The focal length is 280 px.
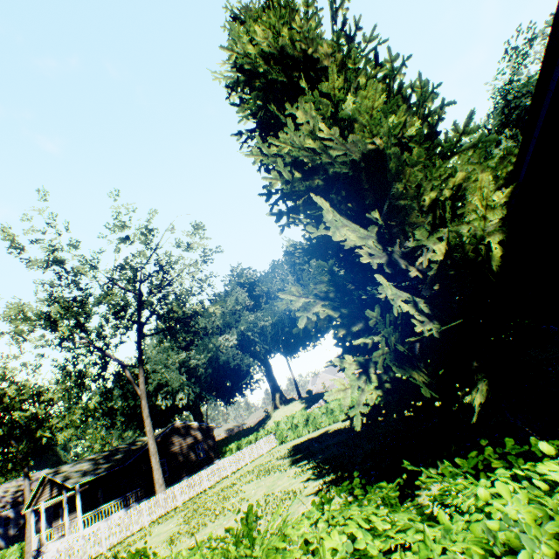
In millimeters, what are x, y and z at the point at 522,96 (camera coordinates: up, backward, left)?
(16582, -25328, -22043)

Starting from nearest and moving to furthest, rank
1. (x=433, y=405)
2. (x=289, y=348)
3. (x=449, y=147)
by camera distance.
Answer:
(x=449, y=147) → (x=433, y=405) → (x=289, y=348)

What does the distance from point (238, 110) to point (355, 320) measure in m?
9.23

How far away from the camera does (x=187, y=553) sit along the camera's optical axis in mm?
2361

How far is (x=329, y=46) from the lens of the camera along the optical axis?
10484 millimetres

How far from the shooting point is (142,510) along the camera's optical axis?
1806cm

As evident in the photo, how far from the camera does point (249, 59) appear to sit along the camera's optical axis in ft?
33.1

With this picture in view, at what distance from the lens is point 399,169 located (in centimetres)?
571

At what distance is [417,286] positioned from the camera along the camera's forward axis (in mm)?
7453

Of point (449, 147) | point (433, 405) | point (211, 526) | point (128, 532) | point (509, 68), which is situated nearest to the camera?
point (449, 147)

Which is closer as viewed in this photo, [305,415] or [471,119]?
[471,119]

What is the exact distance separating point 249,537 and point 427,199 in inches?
282

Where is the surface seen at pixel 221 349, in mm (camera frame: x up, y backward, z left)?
(-10597, -42125, 8754)

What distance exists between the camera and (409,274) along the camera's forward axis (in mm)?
6605

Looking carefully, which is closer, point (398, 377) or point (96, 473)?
point (398, 377)

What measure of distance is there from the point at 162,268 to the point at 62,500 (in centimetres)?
3392

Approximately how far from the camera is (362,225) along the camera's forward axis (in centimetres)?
870

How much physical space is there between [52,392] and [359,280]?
5282 cm

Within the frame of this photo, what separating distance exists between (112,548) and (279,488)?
39.3 feet

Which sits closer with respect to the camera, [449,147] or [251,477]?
[449,147]

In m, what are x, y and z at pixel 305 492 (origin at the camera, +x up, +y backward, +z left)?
(-7.79, -10.23, -0.94)

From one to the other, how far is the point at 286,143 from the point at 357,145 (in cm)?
201

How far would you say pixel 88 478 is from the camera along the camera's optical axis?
77.9 ft
